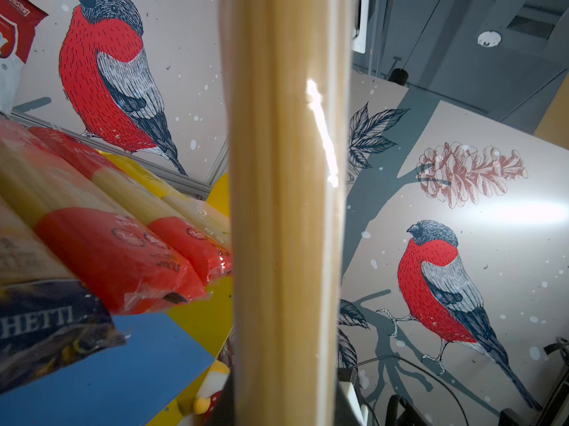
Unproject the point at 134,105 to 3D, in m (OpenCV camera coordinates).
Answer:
(-0.319, -0.213, 0.498)

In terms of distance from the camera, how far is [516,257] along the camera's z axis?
23.23 inches

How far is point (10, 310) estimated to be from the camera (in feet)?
0.26

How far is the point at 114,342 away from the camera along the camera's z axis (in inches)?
4.20

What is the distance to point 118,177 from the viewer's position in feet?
0.86

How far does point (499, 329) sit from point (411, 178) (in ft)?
1.29

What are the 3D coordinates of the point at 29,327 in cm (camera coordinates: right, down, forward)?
(-8.8, 3.7, 8.2)

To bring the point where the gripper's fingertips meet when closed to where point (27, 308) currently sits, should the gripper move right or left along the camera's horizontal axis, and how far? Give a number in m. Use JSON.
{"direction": "left", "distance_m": 0.089}

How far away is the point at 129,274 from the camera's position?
4.83 inches

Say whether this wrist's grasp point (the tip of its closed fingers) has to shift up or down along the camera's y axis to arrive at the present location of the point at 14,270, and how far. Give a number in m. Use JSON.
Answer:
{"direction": "up", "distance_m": 0.028}

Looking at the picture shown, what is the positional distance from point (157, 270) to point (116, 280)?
0.03 m

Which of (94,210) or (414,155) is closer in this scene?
(94,210)

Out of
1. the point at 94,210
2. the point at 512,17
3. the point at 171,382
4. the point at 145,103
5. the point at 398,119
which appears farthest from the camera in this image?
the point at 512,17

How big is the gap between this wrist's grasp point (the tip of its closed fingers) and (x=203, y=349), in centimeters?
53.3

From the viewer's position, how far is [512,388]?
0.58 metres

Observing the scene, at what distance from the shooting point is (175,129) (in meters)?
0.61

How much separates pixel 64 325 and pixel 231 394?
73 millimetres

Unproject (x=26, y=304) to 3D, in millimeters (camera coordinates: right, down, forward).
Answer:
(-93, 30, 85)

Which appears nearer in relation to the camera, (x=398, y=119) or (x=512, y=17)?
(x=398, y=119)

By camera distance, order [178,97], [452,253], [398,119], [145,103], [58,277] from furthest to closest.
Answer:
[398,119], [452,253], [178,97], [145,103], [58,277]

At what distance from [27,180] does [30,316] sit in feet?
0.37

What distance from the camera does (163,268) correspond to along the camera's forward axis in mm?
149

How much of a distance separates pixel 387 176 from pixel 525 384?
548mm

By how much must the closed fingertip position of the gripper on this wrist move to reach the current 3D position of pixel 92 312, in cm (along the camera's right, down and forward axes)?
(-8.0, -0.9, 0.7)

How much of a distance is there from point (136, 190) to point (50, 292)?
7.29 inches

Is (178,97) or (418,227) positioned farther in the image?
(418,227)

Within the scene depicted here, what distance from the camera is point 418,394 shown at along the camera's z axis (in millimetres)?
624
